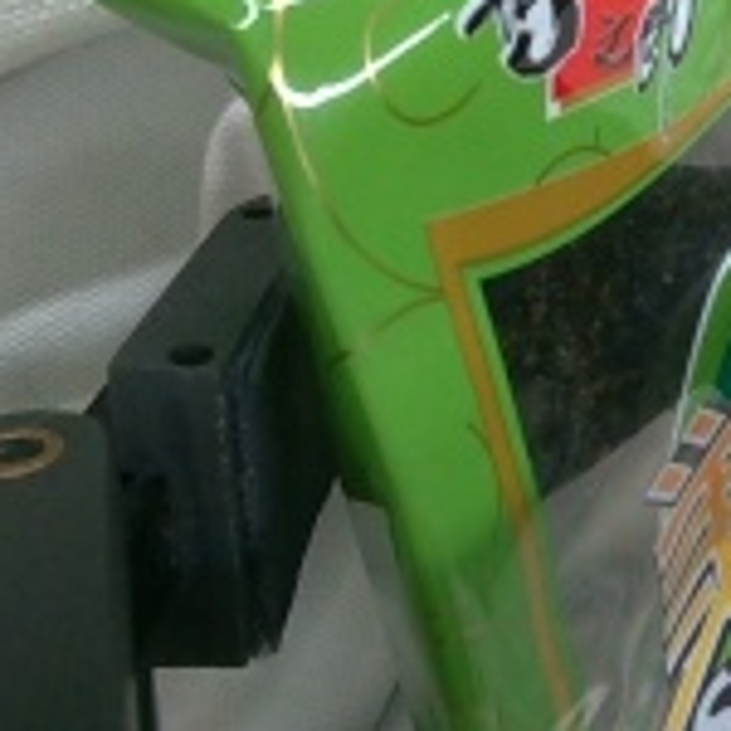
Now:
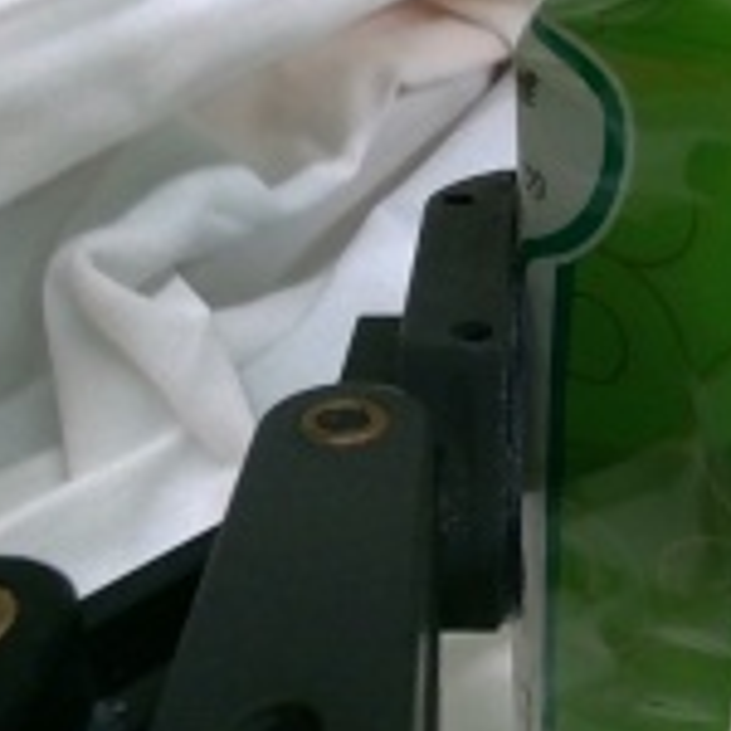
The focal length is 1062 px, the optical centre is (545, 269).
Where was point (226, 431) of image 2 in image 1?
hidden
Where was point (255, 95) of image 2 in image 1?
out of view
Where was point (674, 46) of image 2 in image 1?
moved
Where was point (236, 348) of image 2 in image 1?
hidden
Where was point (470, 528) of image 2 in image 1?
on the gripper
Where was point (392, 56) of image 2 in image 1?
out of view
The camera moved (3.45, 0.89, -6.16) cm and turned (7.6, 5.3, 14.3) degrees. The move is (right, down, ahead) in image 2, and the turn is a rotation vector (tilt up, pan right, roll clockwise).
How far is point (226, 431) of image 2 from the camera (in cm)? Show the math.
In image 1: hidden, so can't triangulate
Estimated depth ~ 17.6 cm
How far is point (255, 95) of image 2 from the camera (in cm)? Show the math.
In image 1: out of view, so can't triangulate
Estimated depth ~ 20.4 cm
